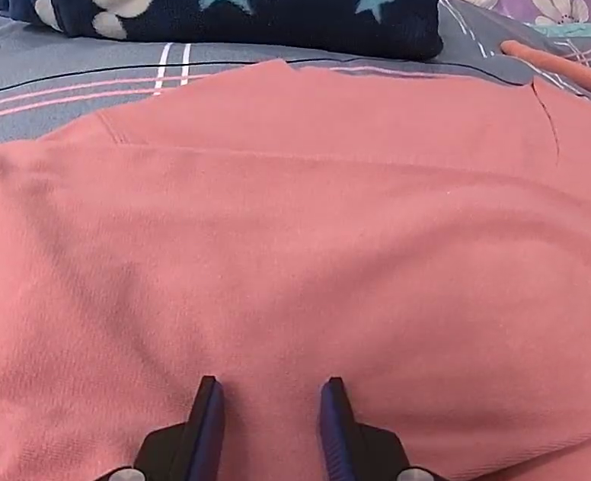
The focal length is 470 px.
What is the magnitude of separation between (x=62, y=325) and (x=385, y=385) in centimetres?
8.5

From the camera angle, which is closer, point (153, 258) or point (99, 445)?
point (99, 445)

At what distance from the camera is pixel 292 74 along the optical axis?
0.228 m

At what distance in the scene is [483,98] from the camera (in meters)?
0.246

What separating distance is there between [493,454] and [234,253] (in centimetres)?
9.5

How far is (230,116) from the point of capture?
197 mm

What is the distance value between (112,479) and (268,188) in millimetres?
116

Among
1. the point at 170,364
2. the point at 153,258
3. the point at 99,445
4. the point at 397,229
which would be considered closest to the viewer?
the point at 99,445

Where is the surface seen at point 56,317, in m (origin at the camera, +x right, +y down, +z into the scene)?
(-0.061, 0.019, 0.107)

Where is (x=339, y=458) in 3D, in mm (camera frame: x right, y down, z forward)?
(9, 43, 85)

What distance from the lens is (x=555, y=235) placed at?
17.4 centimetres

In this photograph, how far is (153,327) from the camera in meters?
0.118

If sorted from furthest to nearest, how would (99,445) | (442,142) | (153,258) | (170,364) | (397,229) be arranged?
1. (442,142)
2. (397,229)
3. (153,258)
4. (170,364)
5. (99,445)

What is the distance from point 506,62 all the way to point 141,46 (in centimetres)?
28.6

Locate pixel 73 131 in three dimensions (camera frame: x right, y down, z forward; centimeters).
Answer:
(-9.2, -4.7, 17.8)

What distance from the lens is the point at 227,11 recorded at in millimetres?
272

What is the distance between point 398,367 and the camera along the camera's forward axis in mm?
121

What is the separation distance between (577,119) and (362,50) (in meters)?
0.149

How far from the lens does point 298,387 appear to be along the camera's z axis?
11.3cm

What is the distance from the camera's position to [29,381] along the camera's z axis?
9.5cm

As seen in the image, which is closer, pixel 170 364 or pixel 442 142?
pixel 170 364

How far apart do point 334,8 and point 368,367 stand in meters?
0.219

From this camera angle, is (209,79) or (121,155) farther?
(209,79)
